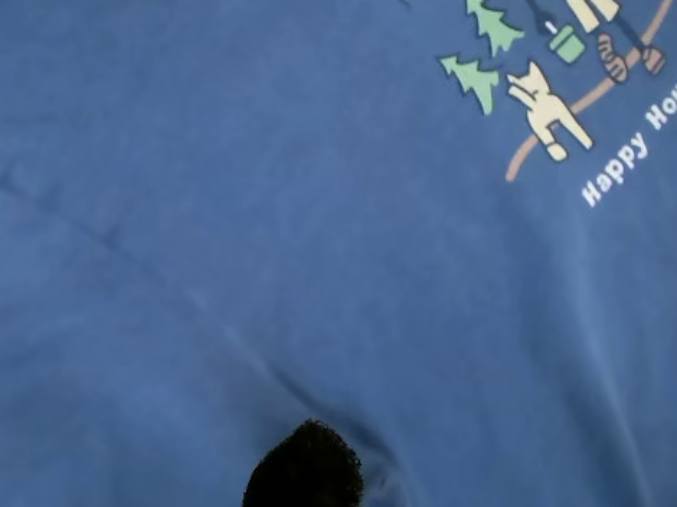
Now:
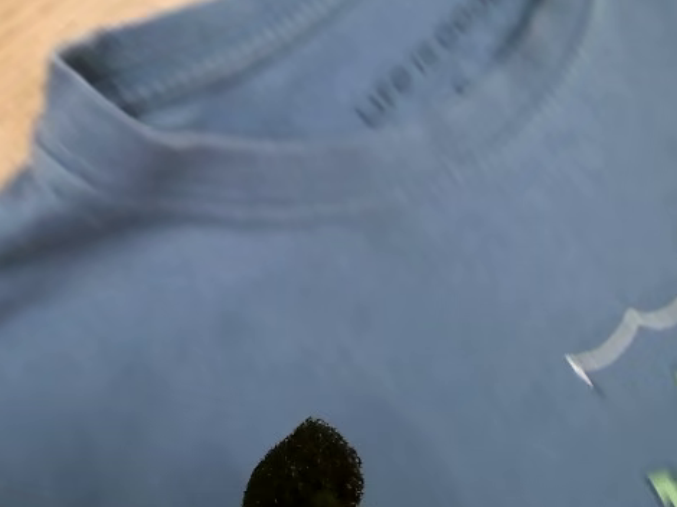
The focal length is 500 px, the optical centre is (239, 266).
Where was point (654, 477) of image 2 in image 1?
[444, 60]
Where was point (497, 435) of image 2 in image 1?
[337, 35]
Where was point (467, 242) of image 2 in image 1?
out of view
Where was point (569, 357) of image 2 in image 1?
out of view
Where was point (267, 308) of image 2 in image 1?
out of view
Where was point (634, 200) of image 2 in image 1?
out of view
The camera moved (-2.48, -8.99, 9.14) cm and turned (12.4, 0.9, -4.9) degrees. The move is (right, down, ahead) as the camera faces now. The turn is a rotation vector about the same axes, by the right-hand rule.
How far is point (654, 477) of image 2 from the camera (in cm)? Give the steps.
In image 1: (444, 60)
Lens distortion: small
With the camera's turn undone = (444, 60) rotated by (-12.4, -0.9, 4.9) degrees = (435, 195)
Shift in y = 195 - 477 = -282 px
Pixels from centre = 195 - 266 = -71 px
Depth = (focal length * move down - pixels from centre * move ahead) / shift = (500 * (-8.99) - (-71) * 9.14) / (-282) = (-4495 - (-648.94)) / (-282) = -3846.06 / (-282) = 13.6 cm
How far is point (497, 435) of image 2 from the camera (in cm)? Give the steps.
In image 1: (337, 35)
Lens distortion: small
With the camera's turn undone = (337, 35) rotated by (-12.4, -0.9, 4.9) degrees = (336, 164)
Shift in y = 164 - 435 = -271 px
Pixels from centre = 164 - 266 = -102 px
Depth = (focal length * move down - pixels from centre * move ahead) / shift = (500 * (-8.99) - (-102) * 9.14) / (-271) = (-4495 - (-932.28)) / (-271) = -3562.72 / (-271) = 13.1 cm
